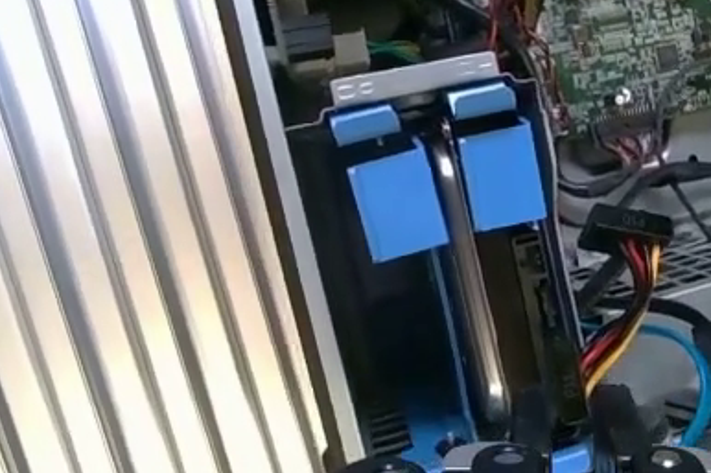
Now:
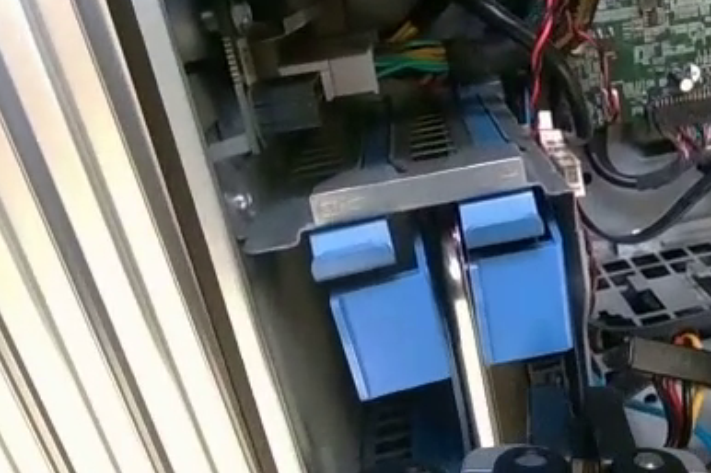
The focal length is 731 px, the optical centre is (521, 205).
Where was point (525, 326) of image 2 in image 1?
[506, 196]
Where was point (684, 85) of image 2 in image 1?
[618, 101]
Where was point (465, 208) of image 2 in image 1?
[453, 96]
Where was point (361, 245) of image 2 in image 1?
[373, 115]
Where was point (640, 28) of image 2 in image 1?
[576, 58]
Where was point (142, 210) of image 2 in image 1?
[141, 248]
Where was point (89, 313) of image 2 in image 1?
[82, 354]
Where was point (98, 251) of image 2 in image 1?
[96, 289]
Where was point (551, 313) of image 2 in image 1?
[527, 184]
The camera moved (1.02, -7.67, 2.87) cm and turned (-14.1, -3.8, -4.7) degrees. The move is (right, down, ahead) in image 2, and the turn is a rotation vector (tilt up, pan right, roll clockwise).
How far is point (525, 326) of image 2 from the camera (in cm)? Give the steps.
In image 1: (506, 196)
Lens distortion: small
With the camera's turn undone = (506, 196) rotated by (14.1, 3.8, 4.7) degrees = (563, 13)
Shift in y = 13 − 326 = -313 px
Pixels from centre = 13 − 205 = -192 px
Depth = (focal length × move down − pixels from centre × move ahead) / shift = (731 × (-7.67) − (-192) × 2.87) / (-313) = (-5606.77 − (-551.04)) / (-313) = -5055.73 / (-313) = 16.2 cm
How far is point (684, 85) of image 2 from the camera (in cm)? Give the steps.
In image 1: (618, 101)
Lens distortion: small
With the camera's turn undone = (618, 101) rotated by (14.1, 3.8, 4.7) degrees = (693, -84)
Shift in y = -84 − 85 = -169 px
Pixels from centre = -84 − 205 = -289 px
Depth = (focal length × move down − pixels from centre × move ahead) / shift = (731 × (-7.67) − (-289) × 2.87) / (-169) = (-5606.77 − (-829.43)) / (-169) = -4777.34 / (-169) = 28.3 cm
